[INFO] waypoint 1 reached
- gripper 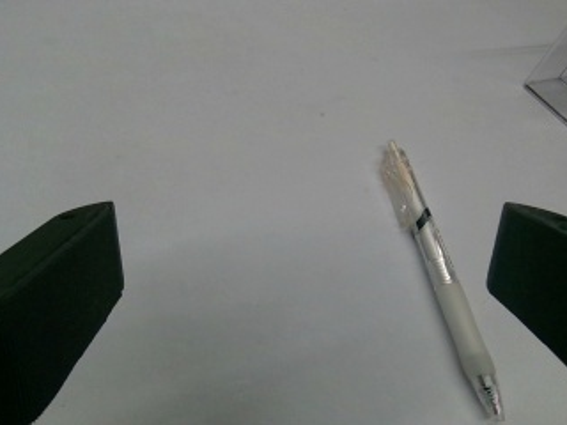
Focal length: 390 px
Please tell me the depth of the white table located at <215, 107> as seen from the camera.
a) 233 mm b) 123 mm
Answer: a) 233 mm
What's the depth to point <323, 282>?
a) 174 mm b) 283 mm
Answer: a) 174 mm
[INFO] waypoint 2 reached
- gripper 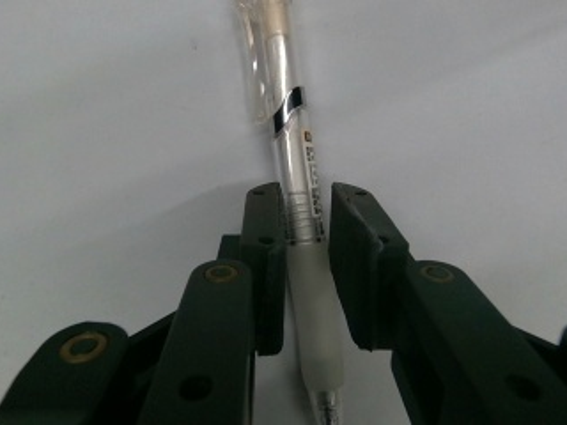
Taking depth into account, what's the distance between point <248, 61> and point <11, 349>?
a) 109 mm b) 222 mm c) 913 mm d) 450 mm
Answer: a) 109 mm
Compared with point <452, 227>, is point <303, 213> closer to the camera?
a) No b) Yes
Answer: b) Yes
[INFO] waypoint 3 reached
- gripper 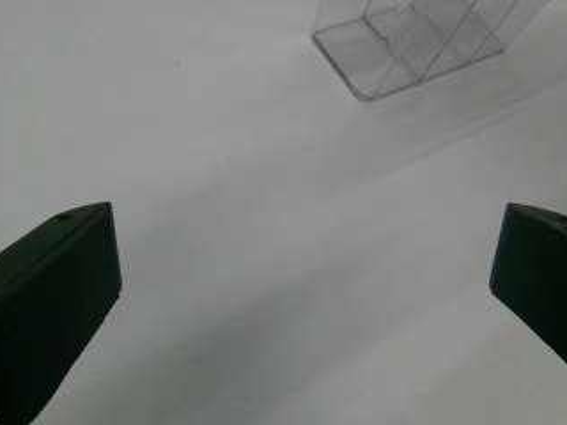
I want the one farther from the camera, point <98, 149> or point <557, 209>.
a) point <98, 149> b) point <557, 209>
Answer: b) point <557, 209>
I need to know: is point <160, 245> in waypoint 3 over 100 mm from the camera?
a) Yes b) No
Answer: a) Yes
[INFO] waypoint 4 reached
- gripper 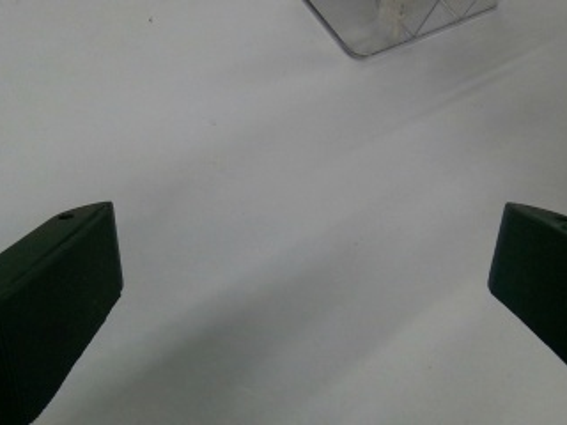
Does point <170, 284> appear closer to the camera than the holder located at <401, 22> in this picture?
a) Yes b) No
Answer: a) Yes
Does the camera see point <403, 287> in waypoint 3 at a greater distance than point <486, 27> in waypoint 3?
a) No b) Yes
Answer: a) No
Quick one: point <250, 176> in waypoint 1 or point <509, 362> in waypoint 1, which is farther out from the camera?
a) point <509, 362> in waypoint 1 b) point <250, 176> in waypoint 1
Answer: b) point <250, 176> in waypoint 1
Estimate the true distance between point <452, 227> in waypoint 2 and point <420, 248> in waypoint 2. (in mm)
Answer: 12 mm
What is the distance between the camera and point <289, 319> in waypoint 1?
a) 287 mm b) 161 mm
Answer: b) 161 mm
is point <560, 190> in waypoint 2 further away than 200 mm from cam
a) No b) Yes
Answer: a) No
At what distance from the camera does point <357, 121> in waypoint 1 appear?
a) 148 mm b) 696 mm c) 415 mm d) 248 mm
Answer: d) 248 mm
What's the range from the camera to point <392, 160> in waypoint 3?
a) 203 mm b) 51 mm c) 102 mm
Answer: a) 203 mm
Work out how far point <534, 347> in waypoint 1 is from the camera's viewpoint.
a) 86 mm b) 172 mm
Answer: b) 172 mm
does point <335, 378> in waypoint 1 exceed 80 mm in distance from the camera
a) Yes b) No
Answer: a) Yes
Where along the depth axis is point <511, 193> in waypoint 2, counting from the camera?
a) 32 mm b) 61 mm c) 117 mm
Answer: c) 117 mm
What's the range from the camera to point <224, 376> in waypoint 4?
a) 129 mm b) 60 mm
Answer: a) 129 mm
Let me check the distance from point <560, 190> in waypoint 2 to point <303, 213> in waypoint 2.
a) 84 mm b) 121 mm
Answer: a) 84 mm
